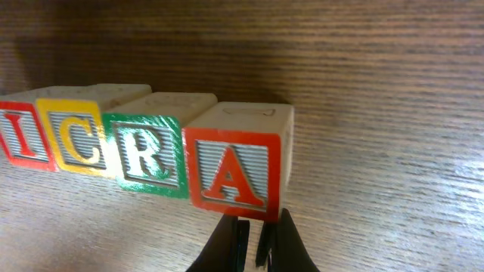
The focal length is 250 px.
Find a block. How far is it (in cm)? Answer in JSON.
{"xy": [145, 123], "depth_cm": 7.7}
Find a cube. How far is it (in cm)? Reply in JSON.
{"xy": [69, 114], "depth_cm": 8.7}
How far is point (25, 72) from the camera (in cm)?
12.8
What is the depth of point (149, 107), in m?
0.08
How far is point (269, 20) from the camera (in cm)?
8.4
